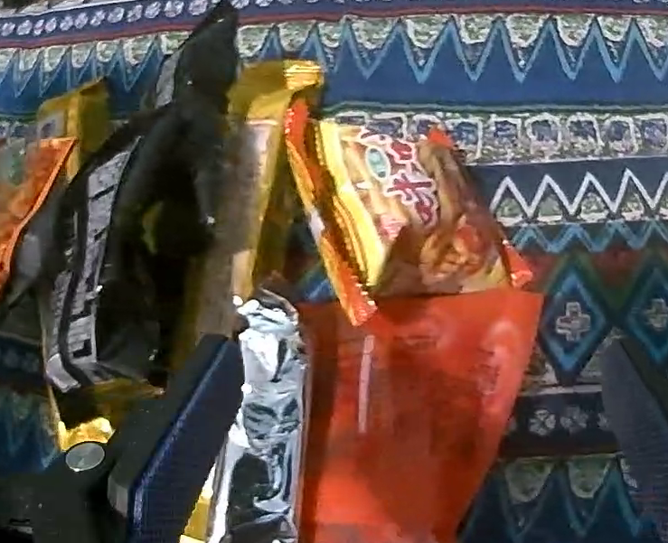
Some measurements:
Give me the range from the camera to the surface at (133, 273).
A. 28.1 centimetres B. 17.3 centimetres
B. 17.3 centimetres

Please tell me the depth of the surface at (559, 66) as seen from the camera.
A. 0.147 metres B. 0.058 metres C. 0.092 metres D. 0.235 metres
D. 0.235 metres

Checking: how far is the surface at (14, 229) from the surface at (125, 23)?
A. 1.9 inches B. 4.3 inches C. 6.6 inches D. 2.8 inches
C. 6.6 inches

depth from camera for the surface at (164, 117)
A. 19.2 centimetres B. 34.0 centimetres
A. 19.2 centimetres

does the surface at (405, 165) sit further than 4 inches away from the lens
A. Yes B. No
A. Yes

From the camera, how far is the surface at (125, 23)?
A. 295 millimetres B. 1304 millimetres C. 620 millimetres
A. 295 millimetres

